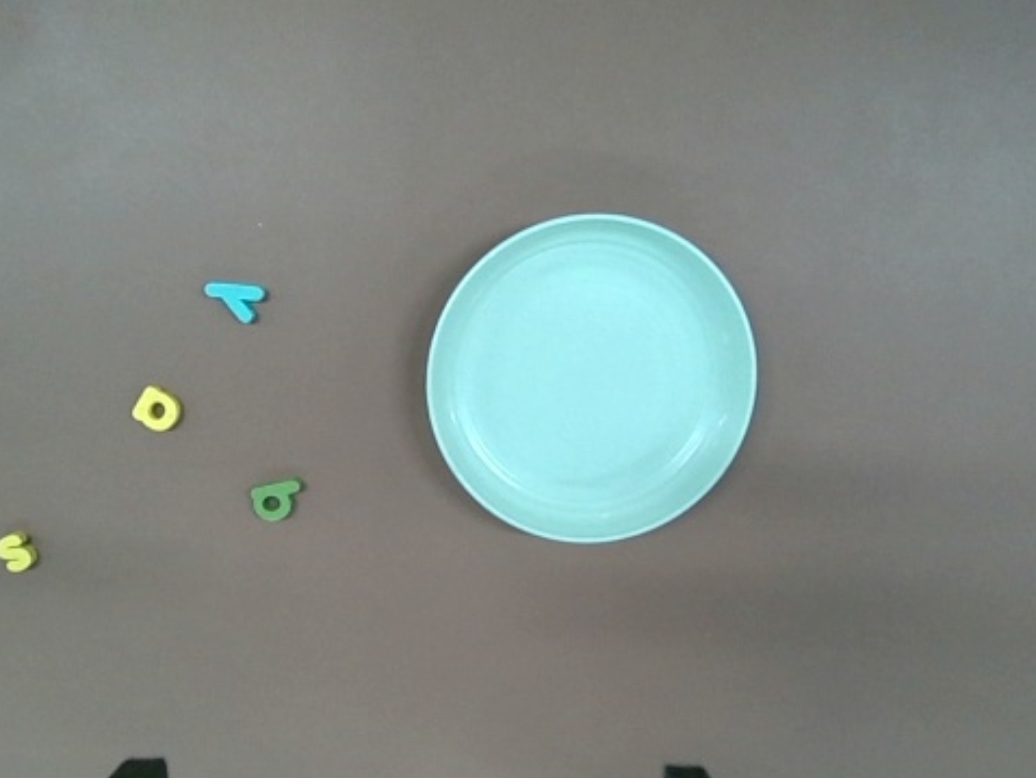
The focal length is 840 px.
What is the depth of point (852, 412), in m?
0.535
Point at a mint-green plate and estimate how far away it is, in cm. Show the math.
Position in the image: (590, 386)
Edges: (428, 378), (755, 378)
Apparent size = 755 - 428 = 327 px
Real size ≈ 19.7 cm
Distance = focal length · real size / apparent size = 840 · 19.7 / 327 = 50.6 cm
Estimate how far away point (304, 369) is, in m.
0.527
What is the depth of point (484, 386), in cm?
52.5
